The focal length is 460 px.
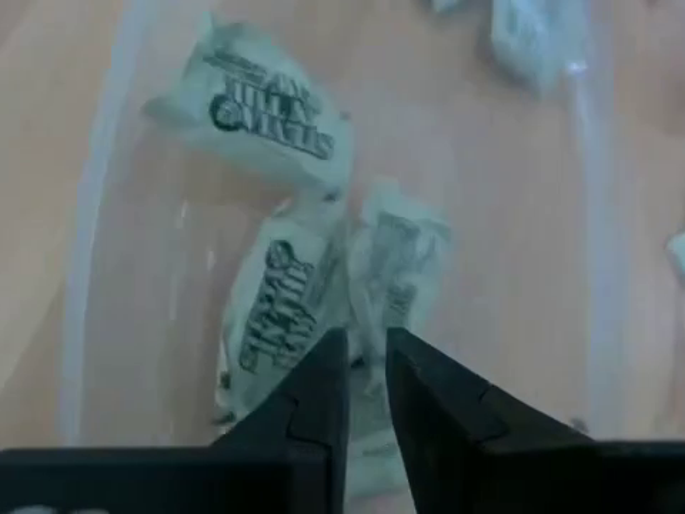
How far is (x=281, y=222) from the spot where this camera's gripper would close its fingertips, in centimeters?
4.2

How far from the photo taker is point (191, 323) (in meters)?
0.126

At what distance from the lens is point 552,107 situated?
0.607 feet

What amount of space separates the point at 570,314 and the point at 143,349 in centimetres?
13.7

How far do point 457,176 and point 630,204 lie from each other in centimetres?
7.3

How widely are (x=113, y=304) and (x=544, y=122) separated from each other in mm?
165

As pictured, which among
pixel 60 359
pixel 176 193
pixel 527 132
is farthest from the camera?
pixel 527 132

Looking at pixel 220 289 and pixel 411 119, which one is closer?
pixel 220 289

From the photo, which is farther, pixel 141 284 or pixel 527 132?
pixel 527 132

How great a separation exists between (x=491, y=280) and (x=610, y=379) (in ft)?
0.171

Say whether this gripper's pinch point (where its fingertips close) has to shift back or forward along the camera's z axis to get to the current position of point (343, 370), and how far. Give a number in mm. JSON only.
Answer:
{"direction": "back", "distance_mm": 27}

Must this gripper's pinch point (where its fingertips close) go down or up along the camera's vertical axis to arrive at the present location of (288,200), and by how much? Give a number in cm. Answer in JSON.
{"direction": "up", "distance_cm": 3.7}

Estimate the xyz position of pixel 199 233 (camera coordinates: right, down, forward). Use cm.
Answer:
(-4.2, -0.7, 13.3)

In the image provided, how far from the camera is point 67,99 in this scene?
0.134 m

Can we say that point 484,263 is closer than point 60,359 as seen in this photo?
No

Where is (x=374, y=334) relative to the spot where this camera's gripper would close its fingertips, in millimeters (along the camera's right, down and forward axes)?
(4, 0, 14)

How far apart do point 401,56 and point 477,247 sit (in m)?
0.076

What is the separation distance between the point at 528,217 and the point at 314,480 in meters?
0.147

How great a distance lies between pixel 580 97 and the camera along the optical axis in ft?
0.625

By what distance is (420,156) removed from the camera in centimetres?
16.2

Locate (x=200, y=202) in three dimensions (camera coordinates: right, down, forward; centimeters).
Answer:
(-4.2, -1.6, 13.6)

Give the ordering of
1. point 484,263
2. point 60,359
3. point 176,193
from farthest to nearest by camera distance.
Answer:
point 484,263 → point 176,193 → point 60,359

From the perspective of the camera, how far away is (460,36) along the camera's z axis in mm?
182

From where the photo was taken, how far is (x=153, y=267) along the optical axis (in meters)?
0.127

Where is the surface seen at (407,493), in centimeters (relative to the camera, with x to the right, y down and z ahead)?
(1.8, 6.6, 12.8)

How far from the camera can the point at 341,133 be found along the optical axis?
14.1cm

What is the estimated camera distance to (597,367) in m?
0.158
